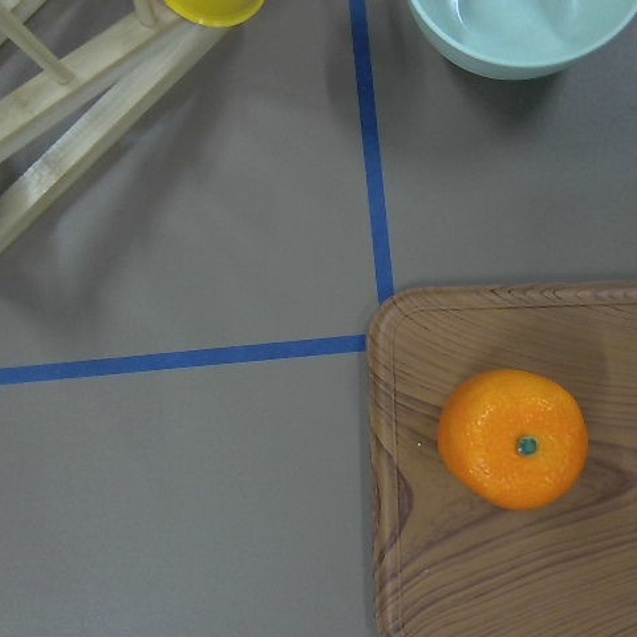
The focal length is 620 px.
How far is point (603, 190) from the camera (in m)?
0.365
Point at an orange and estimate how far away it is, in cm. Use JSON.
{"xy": [512, 434], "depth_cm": 29.7}
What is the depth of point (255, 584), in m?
0.357
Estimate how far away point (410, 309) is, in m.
0.353
